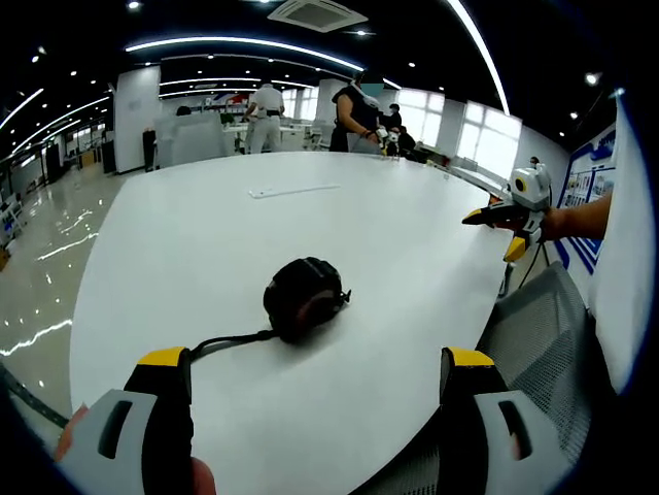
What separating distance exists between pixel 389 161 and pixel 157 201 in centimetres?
144.6

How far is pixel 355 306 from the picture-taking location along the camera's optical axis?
29.4 cm

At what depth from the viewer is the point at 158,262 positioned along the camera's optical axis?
0.30 m

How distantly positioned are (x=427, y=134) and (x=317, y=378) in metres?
6.14

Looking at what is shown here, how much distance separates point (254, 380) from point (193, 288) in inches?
6.54

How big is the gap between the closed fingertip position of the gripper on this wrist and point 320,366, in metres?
0.12

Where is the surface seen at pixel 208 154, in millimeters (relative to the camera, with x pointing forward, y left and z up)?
(1022, 660, 542)

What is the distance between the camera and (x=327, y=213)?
1.741ft

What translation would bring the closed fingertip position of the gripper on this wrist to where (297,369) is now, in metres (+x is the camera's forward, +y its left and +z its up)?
(0.090, 0.033, -0.068)

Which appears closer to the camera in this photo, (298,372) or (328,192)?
(298,372)

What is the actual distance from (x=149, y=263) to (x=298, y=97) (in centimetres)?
713.7

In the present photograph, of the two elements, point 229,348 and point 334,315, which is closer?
point 229,348

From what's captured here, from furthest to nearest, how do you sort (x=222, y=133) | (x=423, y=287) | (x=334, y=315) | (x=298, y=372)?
(x=222, y=133)
(x=423, y=287)
(x=334, y=315)
(x=298, y=372)

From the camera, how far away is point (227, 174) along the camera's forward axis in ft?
2.35

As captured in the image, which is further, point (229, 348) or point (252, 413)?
point (229, 348)

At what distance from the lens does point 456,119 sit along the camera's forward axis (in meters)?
3.96

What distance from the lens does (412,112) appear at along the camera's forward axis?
4767 mm

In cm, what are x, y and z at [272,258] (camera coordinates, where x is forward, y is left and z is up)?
(35.6, 8.8, -1.4)

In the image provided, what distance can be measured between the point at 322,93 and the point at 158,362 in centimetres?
696.1

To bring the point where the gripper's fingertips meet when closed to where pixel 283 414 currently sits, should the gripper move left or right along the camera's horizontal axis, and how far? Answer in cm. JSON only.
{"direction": "left", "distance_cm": 4.3}

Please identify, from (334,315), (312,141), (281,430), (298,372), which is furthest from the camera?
(312,141)

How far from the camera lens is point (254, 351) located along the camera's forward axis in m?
0.21

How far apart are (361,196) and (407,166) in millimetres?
969

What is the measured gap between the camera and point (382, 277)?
1.163 ft

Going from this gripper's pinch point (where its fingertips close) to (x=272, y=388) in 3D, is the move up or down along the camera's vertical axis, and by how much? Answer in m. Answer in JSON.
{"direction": "down", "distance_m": 0.080}

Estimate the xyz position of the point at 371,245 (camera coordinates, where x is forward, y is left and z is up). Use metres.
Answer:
(0.433, -0.093, 0.008)

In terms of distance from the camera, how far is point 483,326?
10.84 inches
